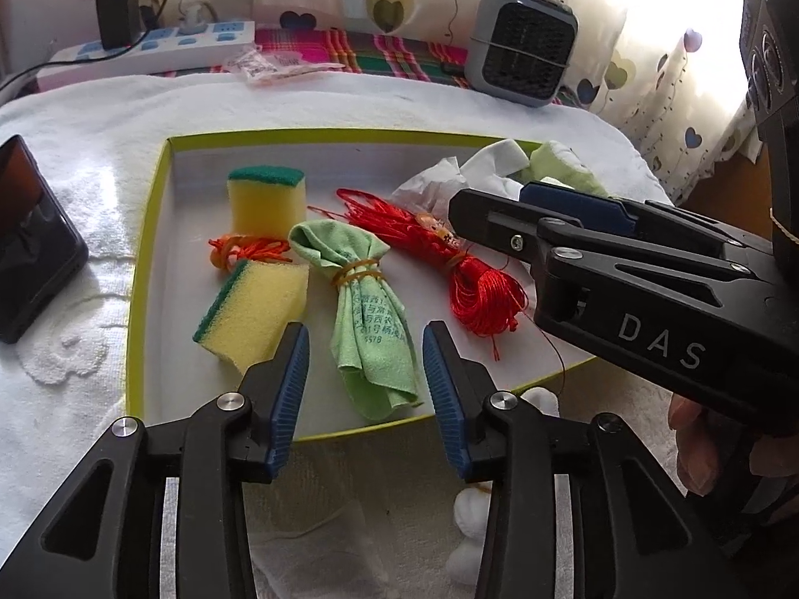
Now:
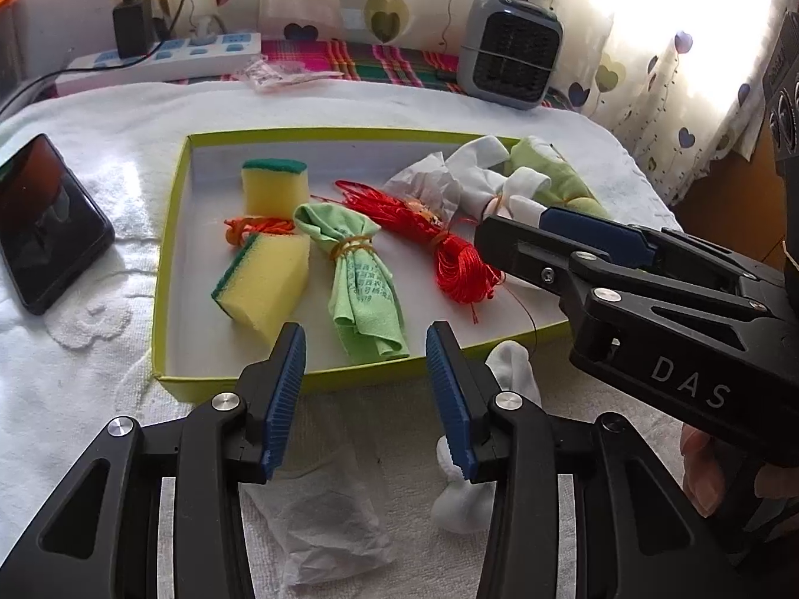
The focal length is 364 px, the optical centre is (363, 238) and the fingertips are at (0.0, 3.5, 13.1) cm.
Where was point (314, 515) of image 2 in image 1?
[319, 576]
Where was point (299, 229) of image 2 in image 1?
[295, 253]
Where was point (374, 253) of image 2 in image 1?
[383, 280]
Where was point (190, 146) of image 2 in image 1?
[170, 150]
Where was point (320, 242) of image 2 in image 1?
[320, 268]
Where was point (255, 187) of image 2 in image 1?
[244, 201]
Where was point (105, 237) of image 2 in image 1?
[79, 255]
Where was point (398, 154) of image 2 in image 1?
[406, 158]
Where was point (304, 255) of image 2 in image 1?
[301, 289]
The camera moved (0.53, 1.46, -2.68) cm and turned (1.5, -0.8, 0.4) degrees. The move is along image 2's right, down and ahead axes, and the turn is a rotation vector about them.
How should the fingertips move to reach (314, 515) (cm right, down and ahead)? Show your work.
Same point in image 1: (319, 576)
Lens distortion: too large to triangulate
Depth ≈ 11.2 cm
Right of the camera ≈ -1.9 cm
Down from the camera ≈ 10.9 cm
From the fingertips = (right, down, depth) - fingertips = (-1.9, 10.9, 11.2) - (0.0, 3.5, 13.1) = (-1.9, 7.4, -1.9) cm
Would closing now pinch that exact spot? no
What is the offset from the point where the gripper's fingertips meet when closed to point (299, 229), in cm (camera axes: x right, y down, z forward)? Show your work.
Same point in image 1: (295, 253)
Lens distortion: small
Without the rotation = (295, 253) rotated by (-1.5, 0.8, -0.4) degrees = (300, 263)
Disparity in y = 263 - 229 = 34 px
Pixels from centre = 263 - 238 = 25 px
Depth = (focal length · move down - pixels from centre · move ahead) / disparity = (364 · 1.46 - 25 · (-2.68)) / 34 = (531.44 - (-67)) / 34 = 598.44 / 34 = 17.6 cm
Right of the camera = (x - centre x) · depth / focal length = (299 - 363) · 17.6 / 364 = -3.1 cm
Down from the camera = (y - centre y) · depth / focal length = (229 - 238) · 17.6 / 364 = -0.4 cm
From the fingertips = (right, down, depth) - fingertips = (-3.1, -0.4, 17.6) - (0.0, 3.5, 13.1) = (-3.1, -3.9, 4.5) cm
Would closing now pinch that exact spot? no
